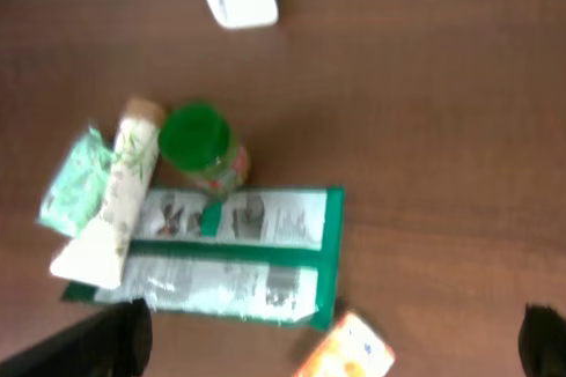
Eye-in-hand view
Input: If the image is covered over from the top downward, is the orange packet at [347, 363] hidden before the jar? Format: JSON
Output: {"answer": "no"}
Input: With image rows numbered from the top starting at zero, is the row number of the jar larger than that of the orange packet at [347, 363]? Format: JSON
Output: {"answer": "no"}
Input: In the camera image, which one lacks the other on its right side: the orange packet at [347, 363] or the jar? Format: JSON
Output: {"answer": "the orange packet"}
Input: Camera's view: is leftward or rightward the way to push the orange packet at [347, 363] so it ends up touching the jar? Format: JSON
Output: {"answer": "leftward"}
